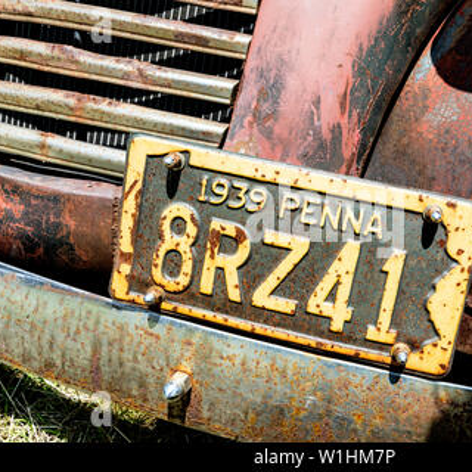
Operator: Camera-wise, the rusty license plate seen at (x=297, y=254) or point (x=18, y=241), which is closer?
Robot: The rusty license plate seen at (x=297, y=254).
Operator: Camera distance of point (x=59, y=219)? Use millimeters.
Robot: 756 mm.
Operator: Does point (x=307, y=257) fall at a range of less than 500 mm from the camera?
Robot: No.
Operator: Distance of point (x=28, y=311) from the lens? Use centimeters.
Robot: 72.6 cm.
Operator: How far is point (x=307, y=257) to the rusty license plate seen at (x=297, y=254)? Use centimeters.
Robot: 0.9 cm.
